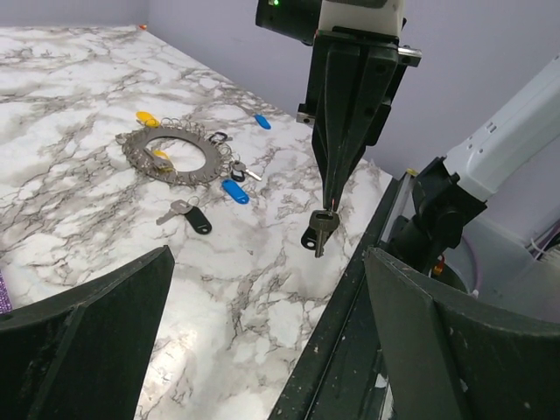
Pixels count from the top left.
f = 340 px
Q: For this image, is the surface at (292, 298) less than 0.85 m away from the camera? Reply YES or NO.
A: YES
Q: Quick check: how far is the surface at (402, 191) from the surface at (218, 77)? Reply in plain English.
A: It's about 0.472 m.
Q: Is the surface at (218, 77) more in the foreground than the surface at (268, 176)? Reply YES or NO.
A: NO
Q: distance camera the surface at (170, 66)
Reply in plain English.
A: The surface at (170, 66) sits about 0.723 m away.
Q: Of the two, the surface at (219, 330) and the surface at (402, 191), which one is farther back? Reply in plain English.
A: That would be the surface at (402, 191).
